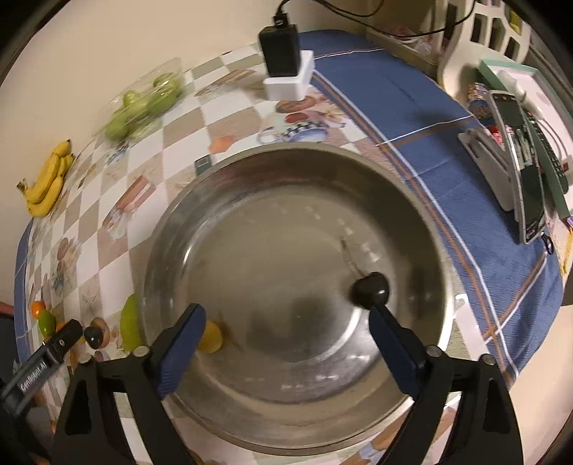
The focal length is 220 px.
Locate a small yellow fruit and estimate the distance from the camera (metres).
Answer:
(211, 336), 0.145 metres

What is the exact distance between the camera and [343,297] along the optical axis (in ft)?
0.515

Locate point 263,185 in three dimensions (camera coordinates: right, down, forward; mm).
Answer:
(-20, -53, 188)

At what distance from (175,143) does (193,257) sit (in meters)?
0.169

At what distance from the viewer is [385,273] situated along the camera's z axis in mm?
156

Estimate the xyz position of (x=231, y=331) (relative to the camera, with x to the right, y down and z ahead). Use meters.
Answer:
(-0.043, 0.068, 0.161)

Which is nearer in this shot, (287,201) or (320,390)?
(320,390)

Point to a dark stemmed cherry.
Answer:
[371, 290]

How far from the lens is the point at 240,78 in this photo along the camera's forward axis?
0.887 ft

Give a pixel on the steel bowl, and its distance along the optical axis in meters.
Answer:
(287, 152), 0.169 meters

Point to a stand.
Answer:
(490, 169)

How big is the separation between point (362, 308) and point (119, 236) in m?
0.271

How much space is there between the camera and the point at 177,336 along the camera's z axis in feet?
0.252

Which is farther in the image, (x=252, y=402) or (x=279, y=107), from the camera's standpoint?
(x=279, y=107)

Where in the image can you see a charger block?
[283,68]

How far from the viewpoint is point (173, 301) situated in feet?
0.555

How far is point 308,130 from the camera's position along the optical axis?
210 mm

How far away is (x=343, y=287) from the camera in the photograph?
159 millimetres

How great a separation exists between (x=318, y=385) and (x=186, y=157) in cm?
26.9

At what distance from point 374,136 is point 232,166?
14.8 centimetres

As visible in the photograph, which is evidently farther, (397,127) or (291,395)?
(397,127)

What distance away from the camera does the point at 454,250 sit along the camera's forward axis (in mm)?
150
